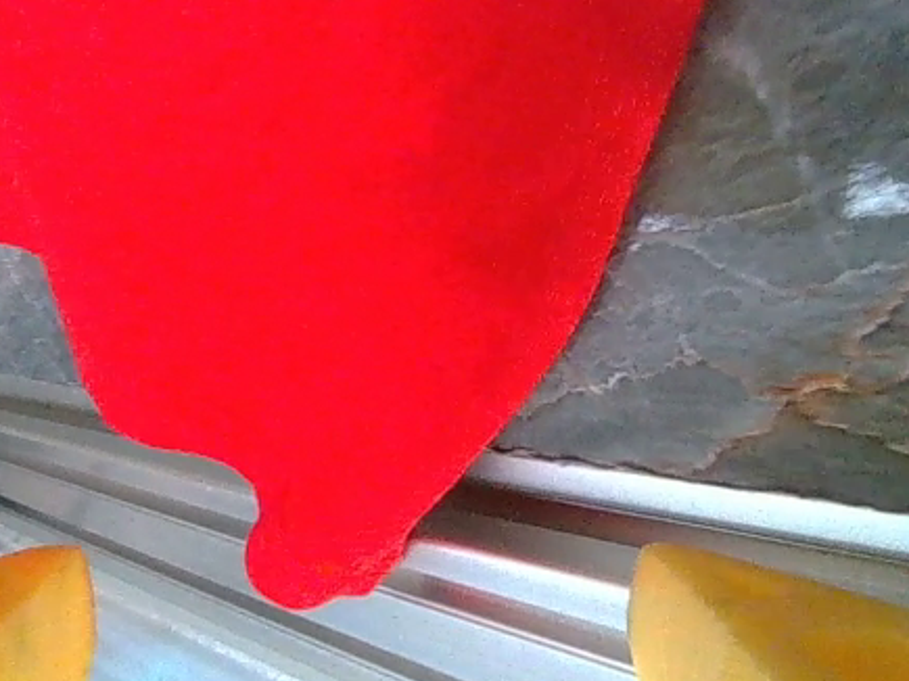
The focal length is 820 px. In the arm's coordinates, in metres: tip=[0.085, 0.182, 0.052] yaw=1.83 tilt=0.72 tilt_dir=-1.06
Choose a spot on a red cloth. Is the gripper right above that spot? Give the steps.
Red cloth: pixel (304, 63)
Where the gripper would land: (531, 402)
Offset right in the picture ≈ -0.040 m
Offset up in the picture ≈ 0.042 m
Picture right, in the arm's axes = (cos(yaw), sin(yaw)) = (cos(1.83), sin(1.83)) = (-0.256, 0.967)
Picture up, in the arm's axes = (-sin(yaw), cos(yaw)) = (-0.967, -0.256)
Move = offset right × picture right + offset up × picture up = -0.040 × (-0.256, 0.967) + 0.042 × (-0.967, -0.256) = (-0.030, -0.049) m
Target = tip + move = (0.085, 0.182) + (-0.030, -0.049) = (0.055, 0.133) m
Distance to move = √((-0.030)² + (-0.049)²) = 0.057 m
Lined up (within 0.02 m)? 0.057 ≥ 0.02, so no
